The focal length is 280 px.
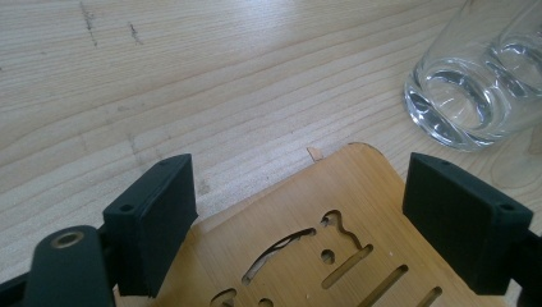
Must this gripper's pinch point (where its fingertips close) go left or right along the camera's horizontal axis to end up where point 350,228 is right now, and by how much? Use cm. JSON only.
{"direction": "right", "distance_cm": 2.5}

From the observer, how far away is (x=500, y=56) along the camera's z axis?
17.9 cm

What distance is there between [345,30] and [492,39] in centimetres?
9.5

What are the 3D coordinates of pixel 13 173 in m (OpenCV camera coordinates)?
(-0.107, 0.008, 0.114)

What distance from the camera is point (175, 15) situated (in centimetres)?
16.8

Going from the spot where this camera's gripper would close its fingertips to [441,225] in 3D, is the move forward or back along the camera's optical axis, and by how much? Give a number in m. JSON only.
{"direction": "back", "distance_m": 0.034}

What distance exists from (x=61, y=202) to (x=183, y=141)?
55 millimetres

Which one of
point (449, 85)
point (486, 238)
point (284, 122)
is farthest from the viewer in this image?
point (449, 85)

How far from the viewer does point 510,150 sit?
17.0 cm

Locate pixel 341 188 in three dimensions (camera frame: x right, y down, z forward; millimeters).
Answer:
(33, 16, 129)

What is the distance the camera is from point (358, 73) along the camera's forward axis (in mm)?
176

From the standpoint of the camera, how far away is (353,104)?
0.164 m

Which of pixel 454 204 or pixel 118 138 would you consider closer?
pixel 454 204

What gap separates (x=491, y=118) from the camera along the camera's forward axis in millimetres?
162

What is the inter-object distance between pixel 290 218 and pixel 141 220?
6.9 centimetres

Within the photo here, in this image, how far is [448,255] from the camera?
78 mm

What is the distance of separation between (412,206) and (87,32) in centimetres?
18.0

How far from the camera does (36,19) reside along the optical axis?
0.487ft

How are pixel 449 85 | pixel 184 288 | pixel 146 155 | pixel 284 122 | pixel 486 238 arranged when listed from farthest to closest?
1. pixel 449 85
2. pixel 284 122
3. pixel 146 155
4. pixel 184 288
5. pixel 486 238

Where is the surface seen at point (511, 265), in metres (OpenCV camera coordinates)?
(0.056, 0.026, 0.065)

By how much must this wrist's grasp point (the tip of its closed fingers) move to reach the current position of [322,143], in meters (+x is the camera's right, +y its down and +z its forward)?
(0.018, -0.012, 0.034)

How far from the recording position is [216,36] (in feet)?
0.548

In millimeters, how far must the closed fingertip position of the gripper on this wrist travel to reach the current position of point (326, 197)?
23

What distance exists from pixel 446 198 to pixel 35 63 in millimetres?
186

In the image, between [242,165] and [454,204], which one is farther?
[242,165]

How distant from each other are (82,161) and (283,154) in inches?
3.58

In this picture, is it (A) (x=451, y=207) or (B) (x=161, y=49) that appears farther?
(B) (x=161, y=49)
